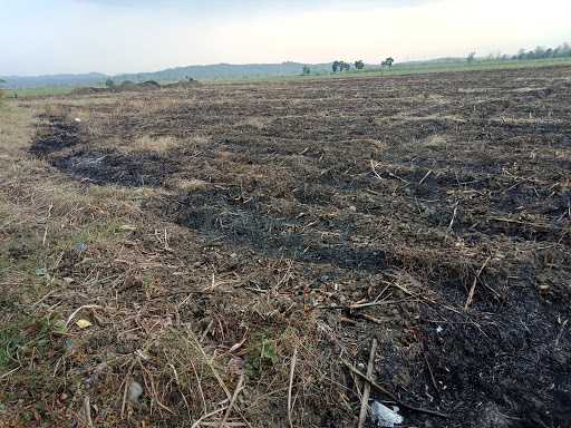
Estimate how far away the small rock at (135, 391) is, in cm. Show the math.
Opposite edges: (134, 381), (134, 402)
Real size ≈ 13.5 cm
Size in the image = 402 − 381 = 21 px
Focal length ≈ 420 px
Depth = focal length × real size ÷ size in the image = 420 × 13.5 ÷ 21 = 270.0 cm
